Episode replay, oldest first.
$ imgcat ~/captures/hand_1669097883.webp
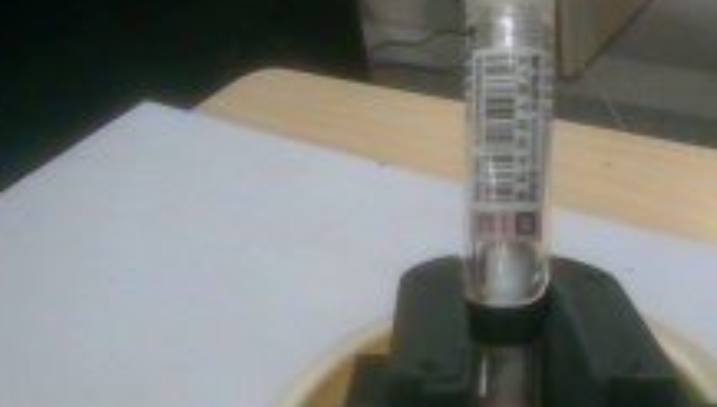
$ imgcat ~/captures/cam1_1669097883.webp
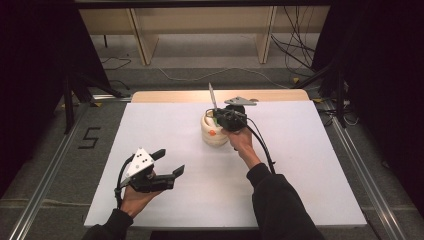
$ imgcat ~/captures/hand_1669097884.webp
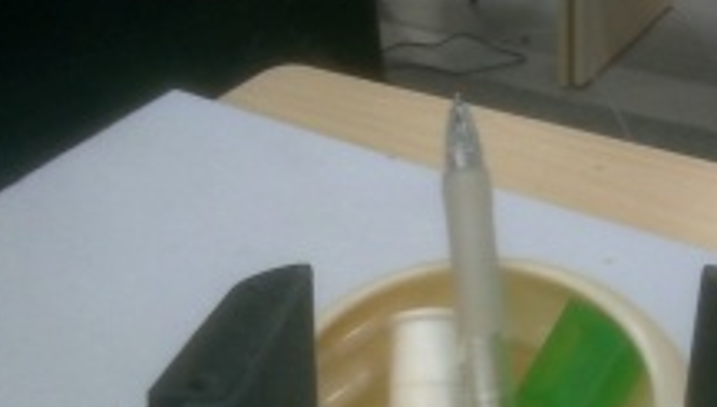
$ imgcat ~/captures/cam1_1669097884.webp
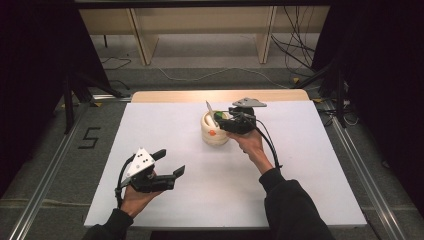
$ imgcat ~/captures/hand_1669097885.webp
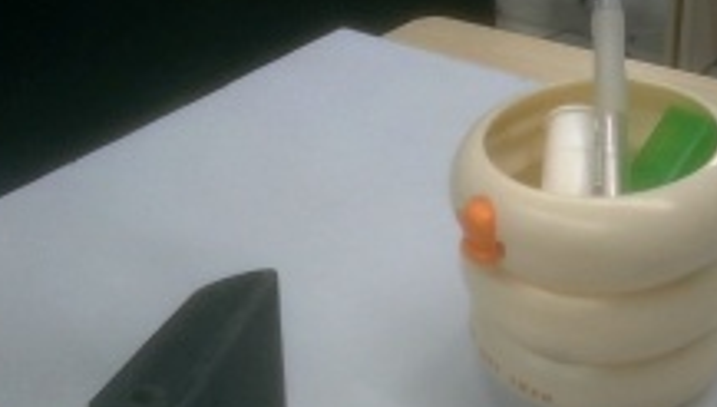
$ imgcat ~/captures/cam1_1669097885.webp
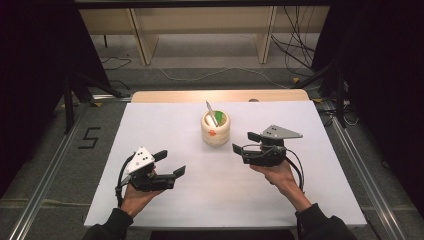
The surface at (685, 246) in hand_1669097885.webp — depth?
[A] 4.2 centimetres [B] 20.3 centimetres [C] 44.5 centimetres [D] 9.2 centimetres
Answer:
[B]
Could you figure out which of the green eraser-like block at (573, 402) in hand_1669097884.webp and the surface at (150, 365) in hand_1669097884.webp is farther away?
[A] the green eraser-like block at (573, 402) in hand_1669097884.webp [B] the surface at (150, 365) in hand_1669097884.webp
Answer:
[B]
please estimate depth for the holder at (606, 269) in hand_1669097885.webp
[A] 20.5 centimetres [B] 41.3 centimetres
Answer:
[A]
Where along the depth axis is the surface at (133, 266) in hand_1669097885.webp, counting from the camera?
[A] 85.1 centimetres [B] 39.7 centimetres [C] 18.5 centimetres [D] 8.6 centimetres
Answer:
[B]
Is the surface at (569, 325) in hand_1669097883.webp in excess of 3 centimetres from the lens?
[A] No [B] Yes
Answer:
[B]
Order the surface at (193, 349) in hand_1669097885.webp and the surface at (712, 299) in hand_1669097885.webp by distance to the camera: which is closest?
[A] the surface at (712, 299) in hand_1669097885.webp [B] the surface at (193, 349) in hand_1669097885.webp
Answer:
[B]
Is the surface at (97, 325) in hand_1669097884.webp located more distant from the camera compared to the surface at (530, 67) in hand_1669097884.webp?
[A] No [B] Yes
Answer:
[A]
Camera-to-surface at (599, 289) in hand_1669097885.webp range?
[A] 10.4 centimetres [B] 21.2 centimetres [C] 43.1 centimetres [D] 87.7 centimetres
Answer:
[B]
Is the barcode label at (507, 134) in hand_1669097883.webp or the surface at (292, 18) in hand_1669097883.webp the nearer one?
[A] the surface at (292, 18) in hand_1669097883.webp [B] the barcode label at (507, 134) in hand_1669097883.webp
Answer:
[B]
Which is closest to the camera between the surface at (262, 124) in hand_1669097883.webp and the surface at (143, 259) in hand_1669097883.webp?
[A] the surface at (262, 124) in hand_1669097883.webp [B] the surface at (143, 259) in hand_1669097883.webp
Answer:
[B]
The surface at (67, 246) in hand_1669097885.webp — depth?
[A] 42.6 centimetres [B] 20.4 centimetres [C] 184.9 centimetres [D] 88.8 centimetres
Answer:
[A]
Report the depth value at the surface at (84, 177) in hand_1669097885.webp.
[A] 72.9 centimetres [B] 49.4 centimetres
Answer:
[B]
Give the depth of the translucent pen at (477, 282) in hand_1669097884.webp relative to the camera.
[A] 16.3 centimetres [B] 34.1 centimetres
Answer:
[A]
